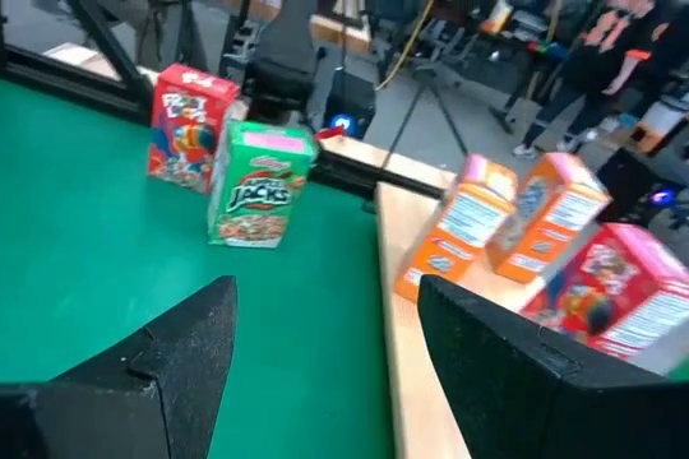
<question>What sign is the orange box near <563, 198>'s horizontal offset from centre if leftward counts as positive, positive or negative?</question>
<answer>negative</answer>
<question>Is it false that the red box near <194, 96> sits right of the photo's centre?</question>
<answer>yes</answer>
